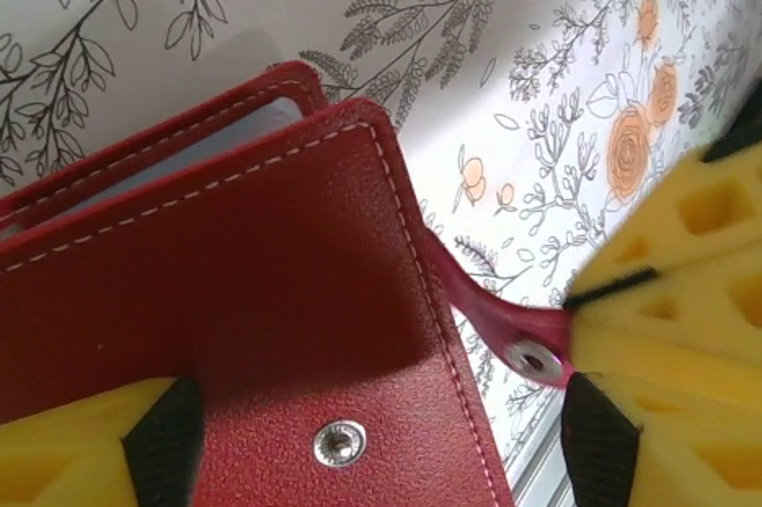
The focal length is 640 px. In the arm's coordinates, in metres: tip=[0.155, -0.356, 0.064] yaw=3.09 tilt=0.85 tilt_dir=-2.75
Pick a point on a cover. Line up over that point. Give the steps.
Cover: at (283, 286)
Going straight down, the gripper lands at: (346, 387)
Gap right in the image ≈ -0.010 m
Gap up in the image ≈ 0.018 m
Image right, in the arm's axes = (cos(yaw), sin(yaw)) = (cos(3.09), sin(3.09)) = (-0.999, 0.052)
Image up, in the arm's axes = (-sin(yaw), cos(yaw)) = (-0.052, -0.999)
Move = gap right · image right + gap up · image up = -0.010 · (-0.999, 0.052) + 0.018 · (-0.052, -0.999) = (0.009, -0.019) m
Target = tip + move = (0.155, -0.356) + (0.009, -0.019) = (0.164, -0.375) m
Distance to move = √(0.009² + (-0.019)²) = 0.021 m
Lined up to begin with (within 0.02 m)? 0.021 ≥ 0.02, so no
